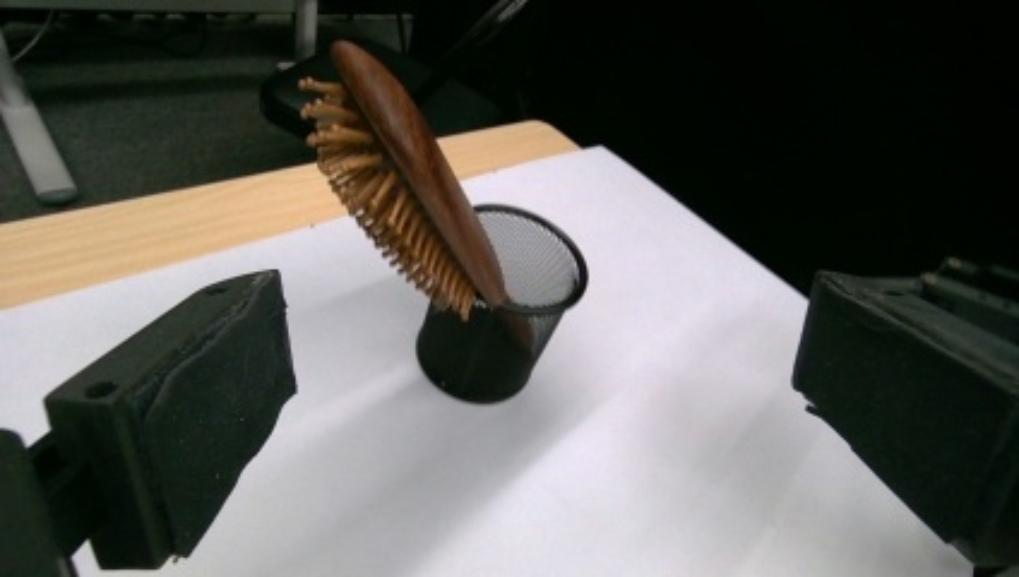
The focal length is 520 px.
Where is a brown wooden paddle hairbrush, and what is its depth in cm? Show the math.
Pixel: (383, 164)
Endpoints: (352, 213), (443, 159)
Apparent size = √((443 − 352)² + (213 − 159)²) = 106 px
Physical size ≈ 3.8 cm
Distance = focal length × physical size ÷ apparent size = 520 × 3.8 ÷ 106 = 18.6 cm
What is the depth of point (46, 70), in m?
1.454
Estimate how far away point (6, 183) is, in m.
1.148
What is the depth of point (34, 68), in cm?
144.2
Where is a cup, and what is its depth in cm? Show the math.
Pixel: (479, 354)
Endpoints: (458, 398), (544, 220)
Apparent size = √((544 − 458)² + (398 − 220)²) = 198 px
Physical size ≈ 12.7 cm
Distance = focal length × physical size ÷ apparent size = 520 × 12.7 ÷ 198 = 33.4 cm
